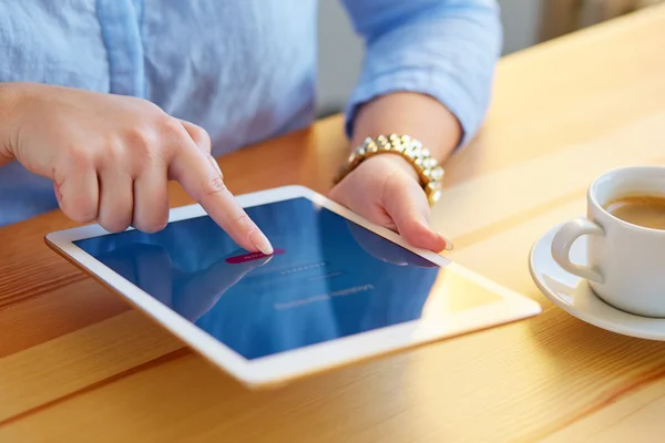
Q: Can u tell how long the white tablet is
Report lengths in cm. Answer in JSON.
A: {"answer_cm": 26.3}
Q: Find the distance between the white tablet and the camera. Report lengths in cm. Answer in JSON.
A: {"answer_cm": 67.8}
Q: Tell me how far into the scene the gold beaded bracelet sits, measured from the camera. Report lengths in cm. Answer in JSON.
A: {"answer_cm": 86.5}
